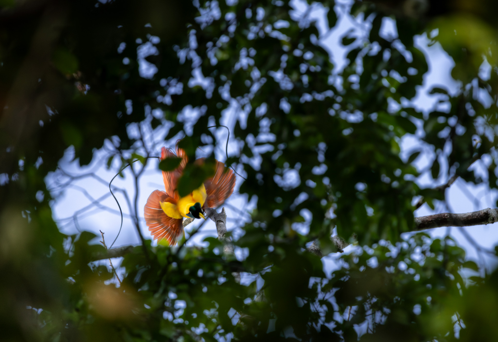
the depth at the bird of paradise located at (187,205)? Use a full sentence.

Relative to the camera, the bird of paradise located at (187,205) sits at a depth of 110cm.

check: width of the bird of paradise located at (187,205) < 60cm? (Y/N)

Y.

